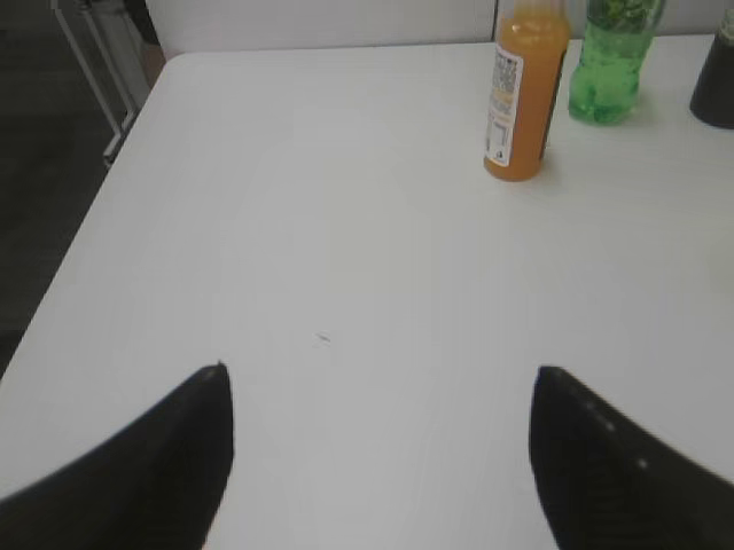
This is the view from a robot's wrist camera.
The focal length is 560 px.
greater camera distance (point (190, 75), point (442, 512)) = point (190, 75)
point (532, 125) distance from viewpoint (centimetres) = 42.2
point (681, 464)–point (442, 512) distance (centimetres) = 23.8
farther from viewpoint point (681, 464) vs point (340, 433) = point (340, 433)
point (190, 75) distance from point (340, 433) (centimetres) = 44.6
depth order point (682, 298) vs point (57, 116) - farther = point (57, 116)
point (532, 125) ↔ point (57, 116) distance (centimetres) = 184.1
